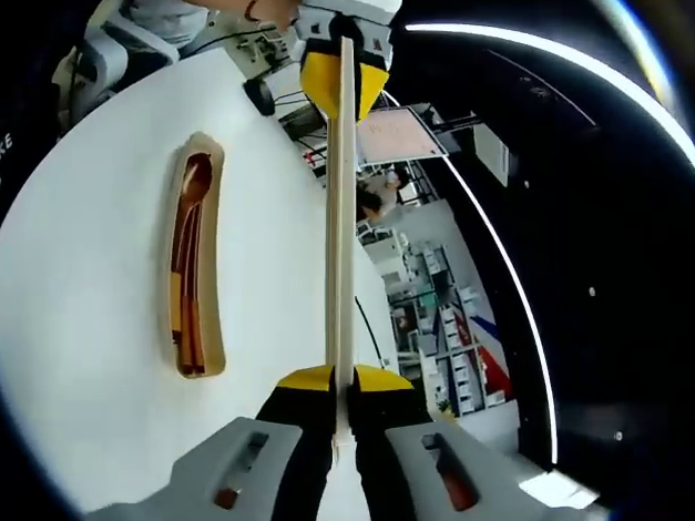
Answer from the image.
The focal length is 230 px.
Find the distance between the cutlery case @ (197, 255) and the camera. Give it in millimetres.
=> 183mm
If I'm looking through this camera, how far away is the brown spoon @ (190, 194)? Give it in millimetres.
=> 184mm
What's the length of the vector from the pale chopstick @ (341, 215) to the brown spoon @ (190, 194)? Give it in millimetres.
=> 183mm
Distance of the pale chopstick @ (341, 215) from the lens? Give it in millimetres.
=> 92mm
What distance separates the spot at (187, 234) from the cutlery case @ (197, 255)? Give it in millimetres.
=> 22mm
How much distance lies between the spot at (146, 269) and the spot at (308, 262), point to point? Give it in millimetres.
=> 309mm
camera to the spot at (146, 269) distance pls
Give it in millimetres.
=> 132mm
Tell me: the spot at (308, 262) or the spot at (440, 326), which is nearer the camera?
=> The spot at (308, 262)
